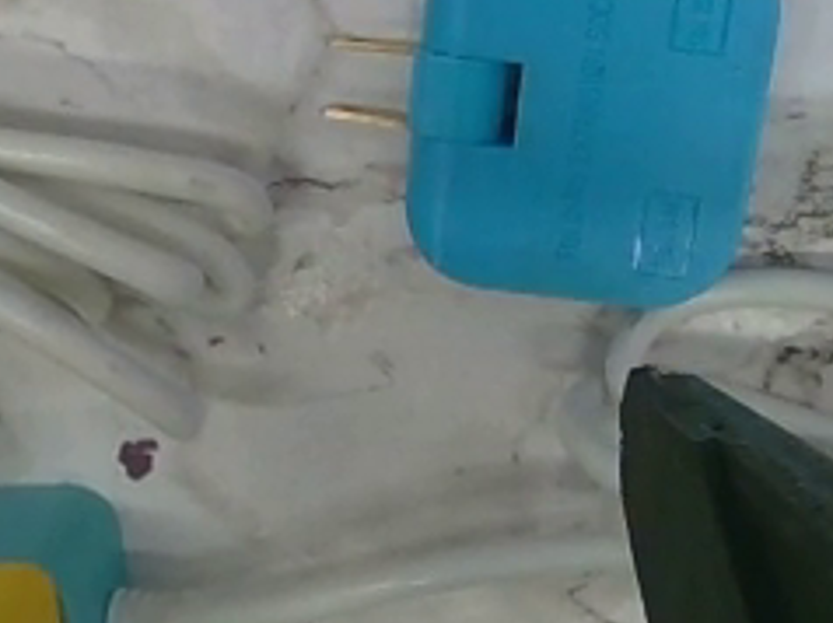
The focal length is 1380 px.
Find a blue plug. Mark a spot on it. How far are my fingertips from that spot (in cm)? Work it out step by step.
Where the fingertips would meet: pixel (250, 410), depth: about 14.9 cm
Blue plug: pixel (593, 54), depth: about 22.3 cm
Forward = object depth - fingertip depth = 22.3 - 14.9 = 7.4 cm
Right of the fingertips: about 5.3 cm
Down from the fingertips: about -4.8 cm
Distance = sqrt(forward^2 + right^2 + down^2) = sqrt(7.4^2 + 5.3^2 + (-4.8)^2) = 10.3 cm
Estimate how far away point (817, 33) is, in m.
0.233
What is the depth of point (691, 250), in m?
0.229
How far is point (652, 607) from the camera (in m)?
0.138
